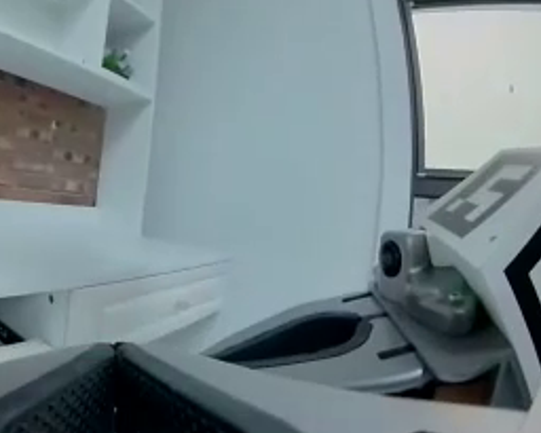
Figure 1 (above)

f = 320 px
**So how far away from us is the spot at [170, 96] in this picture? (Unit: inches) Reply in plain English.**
Its depth is about 55.9 in.

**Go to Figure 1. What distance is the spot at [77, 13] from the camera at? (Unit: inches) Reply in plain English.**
It's 32.9 in away.

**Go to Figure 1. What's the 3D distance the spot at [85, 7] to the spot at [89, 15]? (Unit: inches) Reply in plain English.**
Approximately 2.1 in.

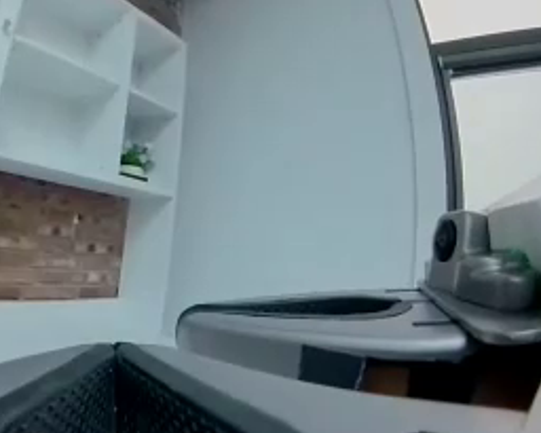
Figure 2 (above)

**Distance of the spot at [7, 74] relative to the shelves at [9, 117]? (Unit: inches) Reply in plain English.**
approx 5.6 in

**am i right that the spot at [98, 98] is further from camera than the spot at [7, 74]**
yes

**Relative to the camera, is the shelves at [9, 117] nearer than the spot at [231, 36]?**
yes

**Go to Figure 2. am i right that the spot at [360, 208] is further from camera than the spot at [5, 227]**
yes

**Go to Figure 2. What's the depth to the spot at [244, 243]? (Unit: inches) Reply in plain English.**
Maybe 54.0 in.

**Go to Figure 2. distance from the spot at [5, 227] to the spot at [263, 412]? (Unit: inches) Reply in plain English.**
It comes to 44.1 in.

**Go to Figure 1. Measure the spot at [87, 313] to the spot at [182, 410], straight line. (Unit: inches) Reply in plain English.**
It's about 18.6 in.

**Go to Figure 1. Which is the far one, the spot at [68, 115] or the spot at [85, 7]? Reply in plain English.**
The spot at [68, 115] sits farther back.

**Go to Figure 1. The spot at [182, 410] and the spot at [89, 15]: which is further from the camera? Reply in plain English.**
The spot at [89, 15], it's more distant.

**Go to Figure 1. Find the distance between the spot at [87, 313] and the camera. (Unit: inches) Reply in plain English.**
Depth: 17.8 in.

